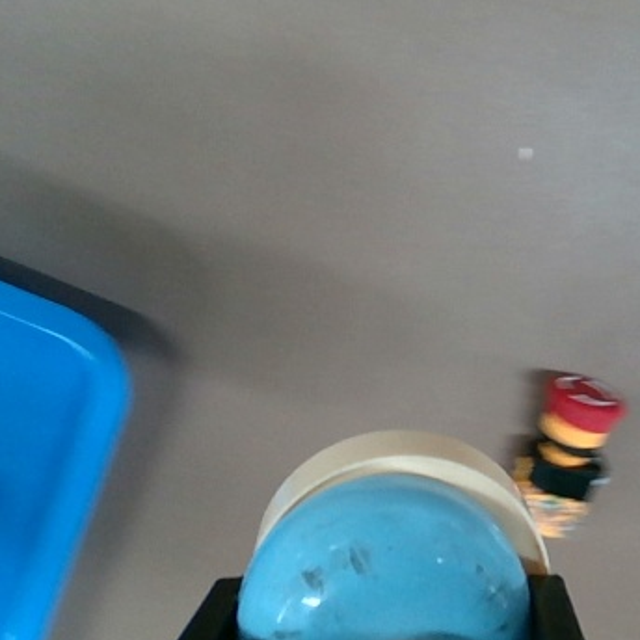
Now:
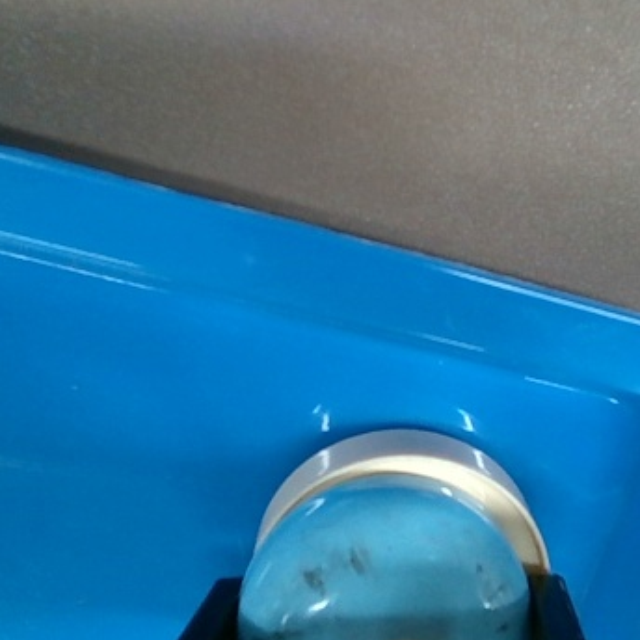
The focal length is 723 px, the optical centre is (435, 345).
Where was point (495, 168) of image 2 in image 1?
[20, 224]
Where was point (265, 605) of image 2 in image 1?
moved
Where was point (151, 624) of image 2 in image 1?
out of view
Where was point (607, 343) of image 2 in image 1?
[21, 304]
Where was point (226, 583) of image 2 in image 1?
on the gripper
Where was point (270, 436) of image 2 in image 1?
out of view
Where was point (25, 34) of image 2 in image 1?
out of view
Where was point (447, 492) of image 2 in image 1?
moved
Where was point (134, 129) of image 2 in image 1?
out of view
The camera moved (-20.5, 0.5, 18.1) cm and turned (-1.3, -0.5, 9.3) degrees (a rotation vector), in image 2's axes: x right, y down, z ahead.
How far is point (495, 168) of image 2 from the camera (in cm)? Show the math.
Match in image 1: (20, 224)
Lens distortion: small
Without the rotation = (20, 224) rotated by (1.3, 0.5, -9.3) degrees = (12, 276)
Shift in x = 12 − 495 = -483 px
Pixels from centre = 12 − 435 = -423 px
Depth = (focal length × move right − pixels from centre × move ahead) ÷ shift = (723 × (-20.5) − (-423) × 18.1) ÷ (-483) = (-14821.5 − (-7656.3)) ÷ (-483) = -7165.2 ÷ (-483) = 14.8 cm
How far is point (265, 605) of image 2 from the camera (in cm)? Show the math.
Match in image 1: it moved, so can't triangulate
Depth ≈ 12.7 cm
